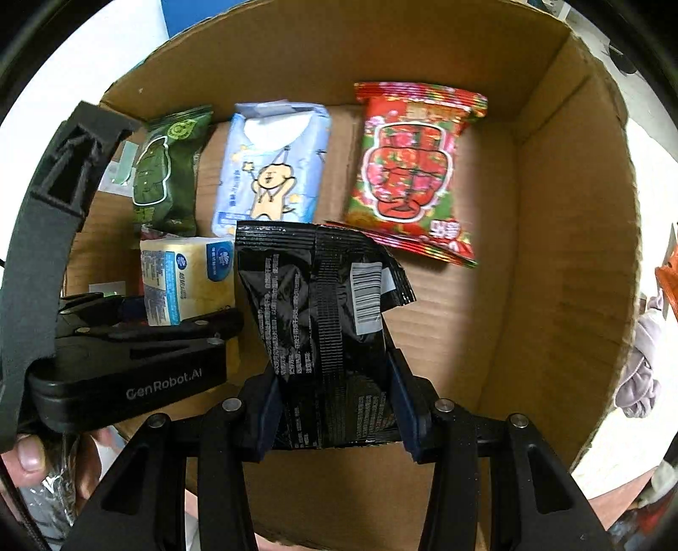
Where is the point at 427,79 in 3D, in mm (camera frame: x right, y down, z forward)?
(54, -129, 115)

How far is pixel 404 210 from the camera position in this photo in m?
0.134

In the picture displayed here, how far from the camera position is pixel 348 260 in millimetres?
96

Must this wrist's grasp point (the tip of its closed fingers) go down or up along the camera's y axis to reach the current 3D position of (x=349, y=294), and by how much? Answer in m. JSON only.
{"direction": "up", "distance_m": 0.034}

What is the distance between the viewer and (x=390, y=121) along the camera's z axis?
12.9 cm

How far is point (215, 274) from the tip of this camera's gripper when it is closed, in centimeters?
9.0

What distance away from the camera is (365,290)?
0.319 feet

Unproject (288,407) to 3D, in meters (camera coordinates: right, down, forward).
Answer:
(-0.020, 0.046, 0.090)

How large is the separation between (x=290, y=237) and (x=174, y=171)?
0.163 meters

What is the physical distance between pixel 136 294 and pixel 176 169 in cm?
13.1

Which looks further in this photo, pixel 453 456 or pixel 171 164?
pixel 171 164

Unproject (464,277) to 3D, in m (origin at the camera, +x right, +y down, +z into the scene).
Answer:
(0.081, -0.006, 0.154)

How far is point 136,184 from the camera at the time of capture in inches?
6.41

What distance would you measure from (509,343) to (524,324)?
19mm

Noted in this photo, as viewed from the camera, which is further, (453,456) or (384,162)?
(384,162)

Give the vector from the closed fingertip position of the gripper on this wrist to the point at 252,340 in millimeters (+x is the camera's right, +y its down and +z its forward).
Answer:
(-68, 4, 55)

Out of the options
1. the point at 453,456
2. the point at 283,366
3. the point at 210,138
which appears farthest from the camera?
the point at 210,138

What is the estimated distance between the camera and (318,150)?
154 millimetres

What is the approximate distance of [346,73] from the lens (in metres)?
0.122

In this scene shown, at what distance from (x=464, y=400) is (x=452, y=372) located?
0.027 metres

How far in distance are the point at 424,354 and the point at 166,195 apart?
0.231 meters

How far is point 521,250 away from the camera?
13.7 cm

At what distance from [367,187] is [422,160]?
1.41 inches

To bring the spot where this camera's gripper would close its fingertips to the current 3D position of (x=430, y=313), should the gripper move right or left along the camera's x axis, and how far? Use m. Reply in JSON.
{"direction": "right", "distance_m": 0.058}

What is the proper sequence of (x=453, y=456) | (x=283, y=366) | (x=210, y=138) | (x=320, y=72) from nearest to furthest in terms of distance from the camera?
1. (x=453, y=456)
2. (x=283, y=366)
3. (x=320, y=72)
4. (x=210, y=138)

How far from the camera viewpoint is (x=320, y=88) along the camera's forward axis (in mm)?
141
